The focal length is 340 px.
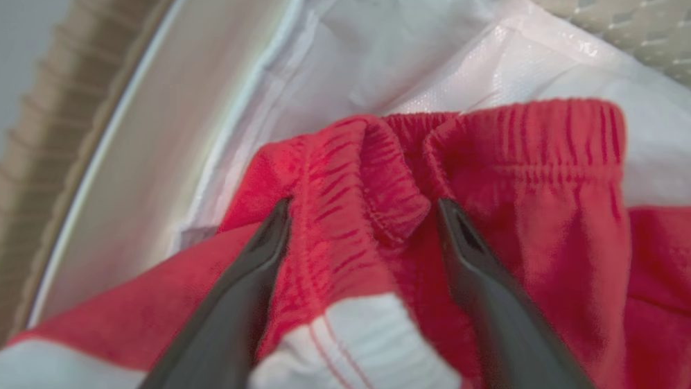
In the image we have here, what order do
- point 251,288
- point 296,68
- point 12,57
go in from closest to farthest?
1. point 251,288
2. point 296,68
3. point 12,57

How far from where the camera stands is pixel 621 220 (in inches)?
2.99

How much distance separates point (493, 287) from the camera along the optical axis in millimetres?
72

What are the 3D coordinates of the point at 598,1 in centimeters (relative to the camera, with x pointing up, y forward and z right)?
(6.0, 9.8, 7.9)

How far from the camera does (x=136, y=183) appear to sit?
0.258 feet

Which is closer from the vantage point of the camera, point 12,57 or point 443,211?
point 443,211

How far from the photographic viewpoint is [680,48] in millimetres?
96

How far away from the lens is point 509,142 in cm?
8.3

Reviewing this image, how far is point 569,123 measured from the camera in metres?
0.076

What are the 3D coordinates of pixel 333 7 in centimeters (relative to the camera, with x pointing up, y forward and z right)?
(4.9, 8.7, -0.3)

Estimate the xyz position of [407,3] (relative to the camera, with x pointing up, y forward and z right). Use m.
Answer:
(0.051, 0.088, 0.017)

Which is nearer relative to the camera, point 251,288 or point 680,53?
point 251,288

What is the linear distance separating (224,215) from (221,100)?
1.51 inches

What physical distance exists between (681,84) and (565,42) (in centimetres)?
4.1

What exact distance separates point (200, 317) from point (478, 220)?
0.240 feet

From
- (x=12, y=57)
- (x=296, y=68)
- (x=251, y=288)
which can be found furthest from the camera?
(x=12, y=57)

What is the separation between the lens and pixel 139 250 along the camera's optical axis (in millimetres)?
91

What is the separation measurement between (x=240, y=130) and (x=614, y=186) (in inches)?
3.77

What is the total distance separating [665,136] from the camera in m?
0.101

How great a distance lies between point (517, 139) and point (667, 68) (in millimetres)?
76

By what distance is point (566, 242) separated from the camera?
79 mm

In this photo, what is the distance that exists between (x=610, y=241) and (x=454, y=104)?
0.075 meters
